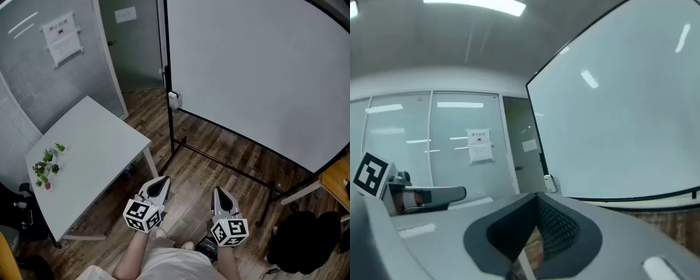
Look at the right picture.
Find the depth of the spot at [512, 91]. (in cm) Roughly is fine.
The depth is 210 centimeters.
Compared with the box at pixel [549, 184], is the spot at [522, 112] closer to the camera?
no
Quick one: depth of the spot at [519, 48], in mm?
About 1984 millimeters from the camera.
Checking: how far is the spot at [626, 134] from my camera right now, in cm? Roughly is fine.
Maybe 36 centimeters.
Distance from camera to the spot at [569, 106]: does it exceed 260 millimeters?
yes
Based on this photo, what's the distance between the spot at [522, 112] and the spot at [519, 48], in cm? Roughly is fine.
About 134 centimeters.
